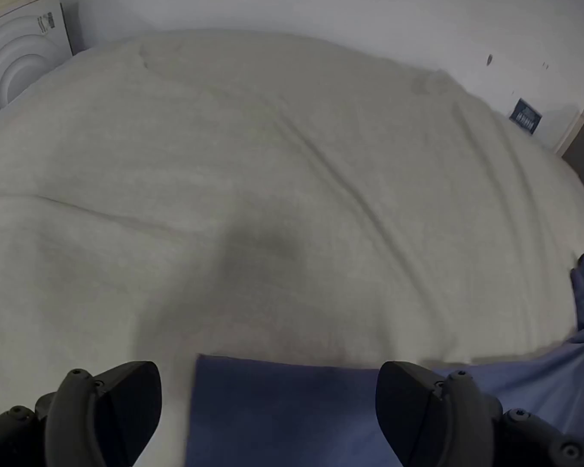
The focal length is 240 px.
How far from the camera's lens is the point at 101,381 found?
0.052 meters

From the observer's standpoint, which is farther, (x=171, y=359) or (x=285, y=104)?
(x=285, y=104)

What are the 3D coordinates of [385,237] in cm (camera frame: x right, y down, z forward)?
(7.1, 0.2, 17.7)

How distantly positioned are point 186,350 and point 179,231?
0.079 m

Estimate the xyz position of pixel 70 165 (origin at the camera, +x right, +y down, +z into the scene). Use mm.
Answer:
(-219, -75, 172)

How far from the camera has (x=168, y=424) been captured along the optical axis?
89mm

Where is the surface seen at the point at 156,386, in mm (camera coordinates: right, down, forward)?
(-57, 66, 80)

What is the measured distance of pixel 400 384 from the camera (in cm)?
8.0

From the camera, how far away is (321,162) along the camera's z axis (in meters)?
0.211

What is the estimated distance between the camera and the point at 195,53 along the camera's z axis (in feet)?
1.231

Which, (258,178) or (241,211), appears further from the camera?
(258,178)

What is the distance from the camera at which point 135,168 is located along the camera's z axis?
7.03 inches

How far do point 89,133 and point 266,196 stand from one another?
23.0cm

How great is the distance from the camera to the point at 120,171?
17.5 cm

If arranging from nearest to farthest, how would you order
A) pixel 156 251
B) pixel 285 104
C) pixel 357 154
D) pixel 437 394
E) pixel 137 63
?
pixel 437 394 < pixel 156 251 < pixel 357 154 < pixel 285 104 < pixel 137 63

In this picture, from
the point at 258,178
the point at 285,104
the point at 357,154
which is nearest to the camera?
the point at 258,178

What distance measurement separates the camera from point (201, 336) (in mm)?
120

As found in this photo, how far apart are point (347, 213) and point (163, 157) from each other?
162mm

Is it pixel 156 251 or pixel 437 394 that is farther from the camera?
pixel 156 251

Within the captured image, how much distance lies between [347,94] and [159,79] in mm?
275

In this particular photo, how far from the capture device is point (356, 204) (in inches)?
7.50

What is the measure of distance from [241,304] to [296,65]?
0.411 metres

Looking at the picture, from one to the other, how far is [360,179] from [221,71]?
27.8cm
